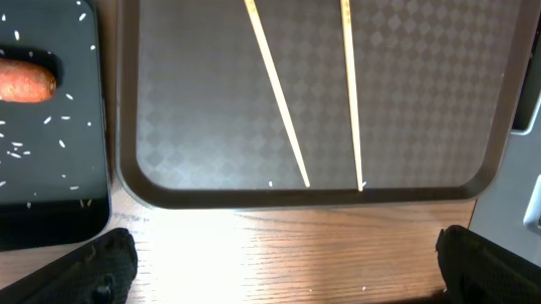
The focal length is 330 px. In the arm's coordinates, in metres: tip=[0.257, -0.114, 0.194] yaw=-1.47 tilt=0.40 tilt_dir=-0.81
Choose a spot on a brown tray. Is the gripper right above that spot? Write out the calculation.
Brown tray: pixel (446, 7)
Spot straight below the gripper: (209, 120)
Gap right in the image ≈ 0.239 m
Gap up in the image ≈ 0.106 m
Image right, in the arm's axes = (cos(yaw), sin(yaw)) = (cos(-1.47), sin(-1.47)) = (0.101, -0.995)
Image up, in the arm's axes = (-sin(yaw), cos(yaw)) = (0.995, 0.101)
Move = gap right × image right + gap up × image up = 0.239 × (0.101, -0.995) + 0.106 × (0.995, 0.101) = (0.130, -0.227) m
New position = tip + move = (0.257, -0.114) + (0.130, -0.227) = (0.387, -0.341) m
Length of the move = √(0.130² + (-0.227)²) = 0.262 m
Lined up (within 0.02 m)? 0.262 ≥ 0.02, so no
